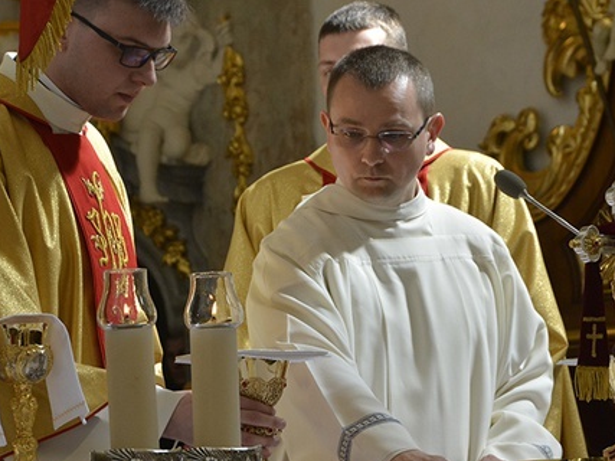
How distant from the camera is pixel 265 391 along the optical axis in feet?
10.2

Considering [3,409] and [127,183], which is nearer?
[3,409]

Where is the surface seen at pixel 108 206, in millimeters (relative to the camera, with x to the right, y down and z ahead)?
(-490, -59, 4167)

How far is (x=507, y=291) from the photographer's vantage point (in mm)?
4045

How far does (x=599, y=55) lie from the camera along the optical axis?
26.0 feet

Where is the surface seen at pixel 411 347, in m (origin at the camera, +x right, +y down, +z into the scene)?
(0.24, 0.27, 3.88)

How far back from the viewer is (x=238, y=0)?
10.00m

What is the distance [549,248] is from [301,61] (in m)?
2.17

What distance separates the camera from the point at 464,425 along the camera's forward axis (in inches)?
153

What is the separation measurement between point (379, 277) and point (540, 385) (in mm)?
456

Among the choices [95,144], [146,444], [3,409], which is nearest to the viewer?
[146,444]

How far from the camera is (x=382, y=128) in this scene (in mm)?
3925

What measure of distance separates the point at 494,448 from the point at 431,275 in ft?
1.46

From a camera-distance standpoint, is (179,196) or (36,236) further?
(179,196)

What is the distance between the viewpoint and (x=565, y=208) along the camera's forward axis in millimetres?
8173

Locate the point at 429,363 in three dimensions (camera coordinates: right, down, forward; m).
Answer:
(0.28, 0.31, 3.88)

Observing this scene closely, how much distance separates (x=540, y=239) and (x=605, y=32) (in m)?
1.09

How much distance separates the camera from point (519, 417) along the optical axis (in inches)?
152

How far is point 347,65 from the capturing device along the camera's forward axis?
4.06 metres

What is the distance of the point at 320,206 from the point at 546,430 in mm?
786

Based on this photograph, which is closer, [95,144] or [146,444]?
[146,444]

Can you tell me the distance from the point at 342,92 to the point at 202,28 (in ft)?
20.2

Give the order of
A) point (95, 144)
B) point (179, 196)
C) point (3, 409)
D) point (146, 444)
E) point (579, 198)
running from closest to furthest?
point (146, 444) < point (3, 409) < point (95, 144) < point (579, 198) < point (179, 196)
